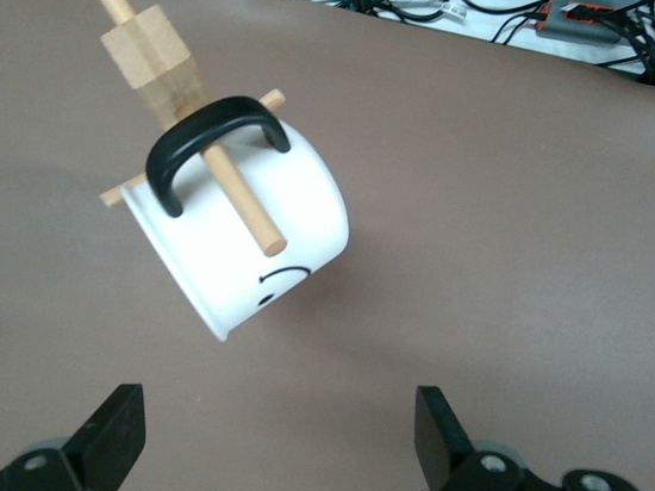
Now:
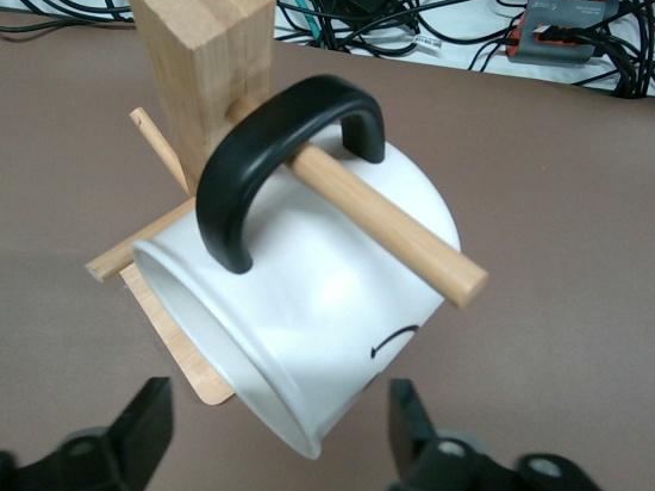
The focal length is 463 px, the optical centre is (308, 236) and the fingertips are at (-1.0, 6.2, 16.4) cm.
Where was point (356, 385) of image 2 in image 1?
[249, 298]
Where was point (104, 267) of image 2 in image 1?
[108, 198]
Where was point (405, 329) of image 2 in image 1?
[292, 268]
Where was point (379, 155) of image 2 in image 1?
[285, 147]
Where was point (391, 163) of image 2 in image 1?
[295, 153]
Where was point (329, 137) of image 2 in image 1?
[252, 131]
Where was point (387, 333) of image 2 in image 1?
[272, 268]
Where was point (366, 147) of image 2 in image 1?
[274, 141]
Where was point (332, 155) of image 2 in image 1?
[244, 147]
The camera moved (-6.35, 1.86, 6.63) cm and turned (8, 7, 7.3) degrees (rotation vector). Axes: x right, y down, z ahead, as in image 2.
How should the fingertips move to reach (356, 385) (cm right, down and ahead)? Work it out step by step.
In image 1: (249, 298)
Lens distortion: small
With the camera's turn undone = (249, 298) rotated by (-8, -7, -7.3) degrees = (201, 379)
Disparity in x = 201 − 356 = -155 px
Pixels from centre = 201 − 308 = -107 px
Depth = (focal length × move right − pixels from centre × move ahead) / disparity = (463 × (-6.35) − (-107) × 6.63) / (-155) = (-2940.05 − (-709.41)) / (-155) = -2230.64 / (-155) = 14.4 cm
Right of the camera = (x − centre x) × depth / focal length = (356 − 308) × 14.4 / 463 = 1.5 cm
Down from the camera = (y − centre y) × depth / focal length = (385 − 236) × 14.4 / 463 = 4.6 cm
Offset = (right, down, depth) − fingertips = (1.5, 4.6, 14.4) − (-1.0, 6.2, 16.4) = (2.5, -1.6, -2.0) cm
Between the fingers? maybe
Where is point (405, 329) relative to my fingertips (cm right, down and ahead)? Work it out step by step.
In image 1: (292, 268)
Lens distortion: small
With the camera's turn undone = (292, 268) rotated by (-8, -7, -7.3) degrees = (243, 340)
Disparity in x = 243 − 405 = -162 px
Pixels from centre = 243 − 308 = -65 px
Depth = (focal length × move right − pixels from centre × move ahead) / disparity = (463 × (-6.35) − (-65) × 6.63) / (-162) = (-2940.05 − (-430.95)) / (-162) = -2509.1 / (-162) = 15.5 cm
Right of the camera = (x − centre x) × depth / focal length = (405 − 308) × 15.5 / 463 = 3.2 cm
Down from the camera = (y − centre y) × depth / focal length = (329 − 236) × 15.5 / 463 = 3.1 cm
Offset = (right, down, depth) − fingertips = (3.2, 3.1, 15.5) − (-1.0, 6.2, 16.4) = (4.2, -3.1, -0.9) cm
Between the fingers? no
